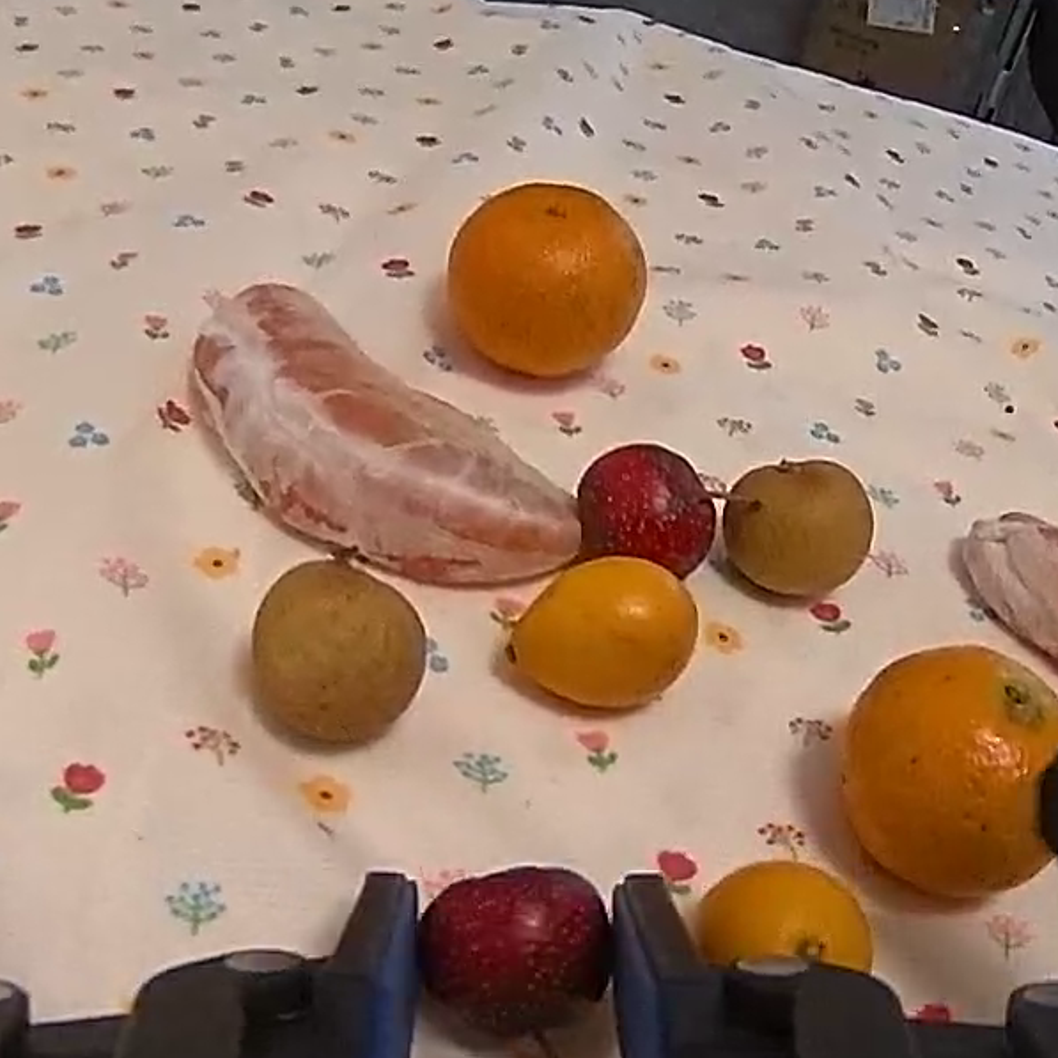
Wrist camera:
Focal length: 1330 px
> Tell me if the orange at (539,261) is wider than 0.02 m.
yes
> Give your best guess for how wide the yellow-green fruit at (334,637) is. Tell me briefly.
Just about 0.025 m.
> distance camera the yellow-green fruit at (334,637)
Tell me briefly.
Roughly 0.186 m from the viewpoint.
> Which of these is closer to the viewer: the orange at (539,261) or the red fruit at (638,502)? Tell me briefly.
The red fruit is closer.
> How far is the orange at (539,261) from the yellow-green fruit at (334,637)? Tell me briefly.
Best guess: 0.111 m.
